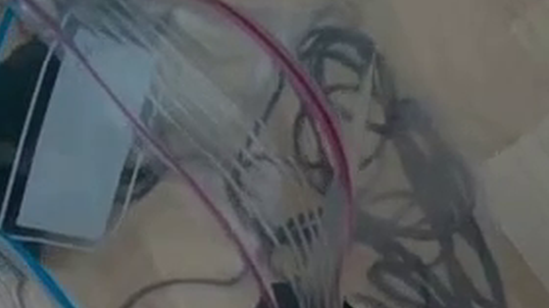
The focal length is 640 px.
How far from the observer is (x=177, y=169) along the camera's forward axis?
275mm

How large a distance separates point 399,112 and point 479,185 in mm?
40

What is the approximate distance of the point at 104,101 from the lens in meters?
0.275

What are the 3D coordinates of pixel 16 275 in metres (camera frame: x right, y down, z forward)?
(-0.130, 0.061, 0.311)

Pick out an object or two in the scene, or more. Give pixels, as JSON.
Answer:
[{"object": "pink zip strip", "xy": [342, 171]}, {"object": "clear zip bag", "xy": [132, 136]}]

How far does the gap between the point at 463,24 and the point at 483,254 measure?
0.083m

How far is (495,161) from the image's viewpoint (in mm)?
224

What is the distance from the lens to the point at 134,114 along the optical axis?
0.279m

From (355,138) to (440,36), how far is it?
0.159 feet

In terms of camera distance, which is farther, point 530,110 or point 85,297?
point 85,297

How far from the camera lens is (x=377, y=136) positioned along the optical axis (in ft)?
0.802

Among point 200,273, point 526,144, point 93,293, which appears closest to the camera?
point 526,144

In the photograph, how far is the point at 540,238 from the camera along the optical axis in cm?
21.4

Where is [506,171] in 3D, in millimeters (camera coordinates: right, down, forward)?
(80, 6, 222)

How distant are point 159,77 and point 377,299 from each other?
13.3cm

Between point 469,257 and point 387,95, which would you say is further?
point 387,95

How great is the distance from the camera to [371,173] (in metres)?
0.243

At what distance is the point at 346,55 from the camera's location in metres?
0.255
